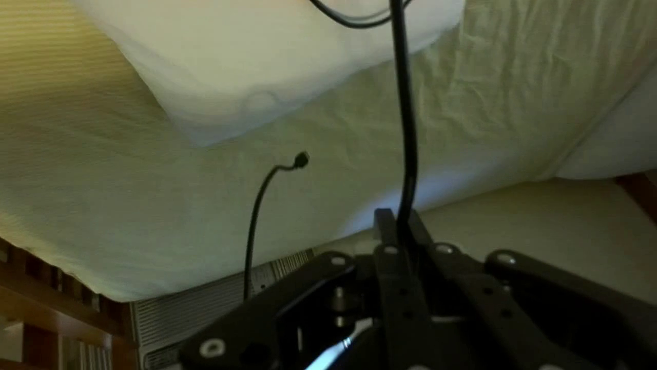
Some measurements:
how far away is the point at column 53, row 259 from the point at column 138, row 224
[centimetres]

17.1 cm

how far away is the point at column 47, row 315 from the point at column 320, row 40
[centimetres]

83.2 cm

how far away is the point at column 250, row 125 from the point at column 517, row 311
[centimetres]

43.0 cm

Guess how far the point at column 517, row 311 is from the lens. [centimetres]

9.0 cm

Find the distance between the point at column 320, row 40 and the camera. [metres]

0.365 m

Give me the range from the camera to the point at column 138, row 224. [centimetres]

79.9 cm

